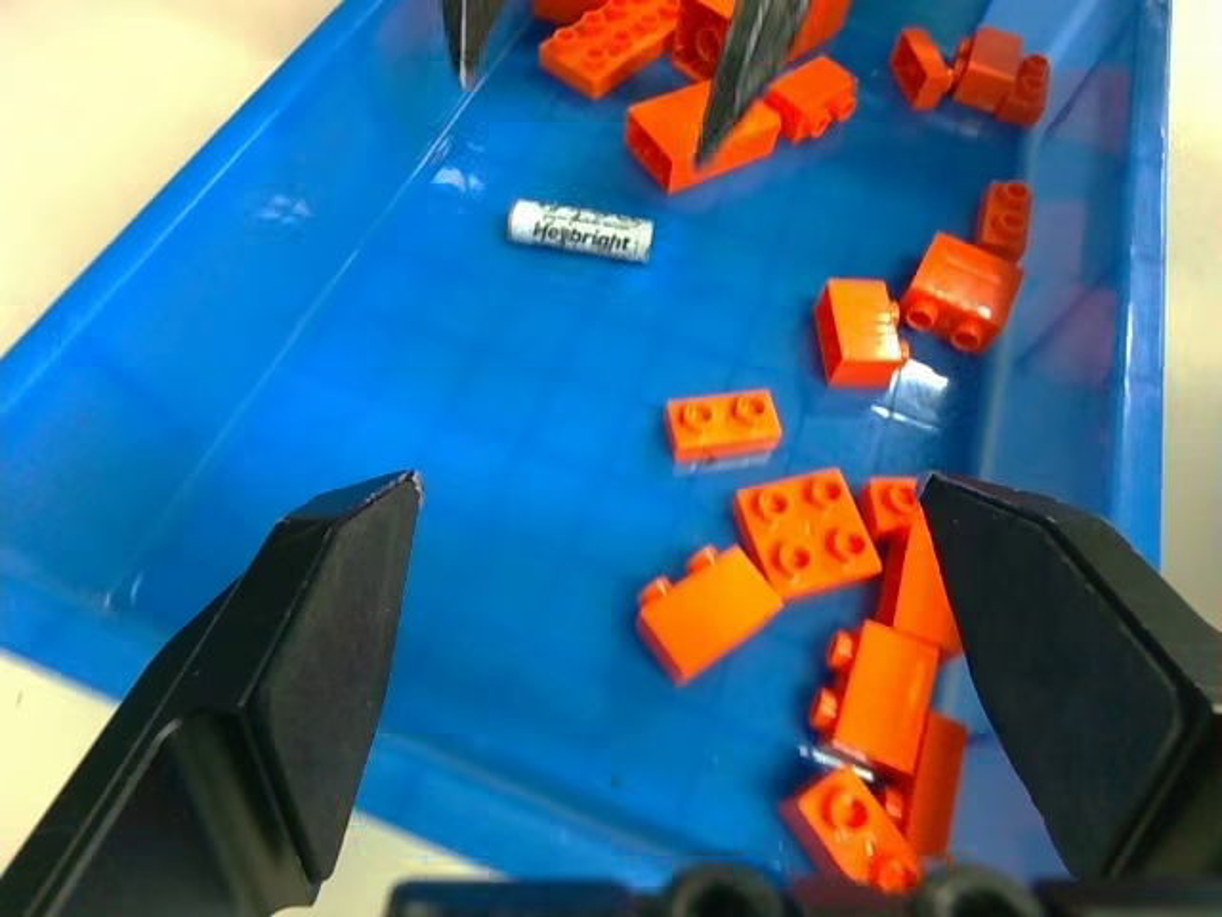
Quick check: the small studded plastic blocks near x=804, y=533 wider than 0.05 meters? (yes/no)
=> No.
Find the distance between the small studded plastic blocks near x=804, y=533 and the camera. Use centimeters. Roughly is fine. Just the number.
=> 18
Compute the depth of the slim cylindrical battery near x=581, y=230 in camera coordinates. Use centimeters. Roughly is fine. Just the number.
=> 22
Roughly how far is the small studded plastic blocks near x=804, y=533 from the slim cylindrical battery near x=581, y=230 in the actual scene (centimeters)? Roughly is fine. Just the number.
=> 11
